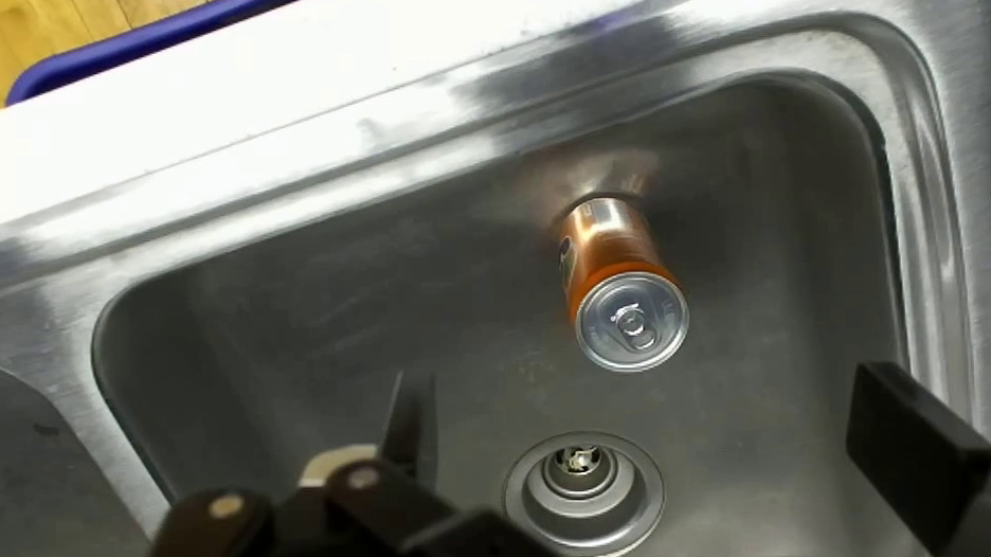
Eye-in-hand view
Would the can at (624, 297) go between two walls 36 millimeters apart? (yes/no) no
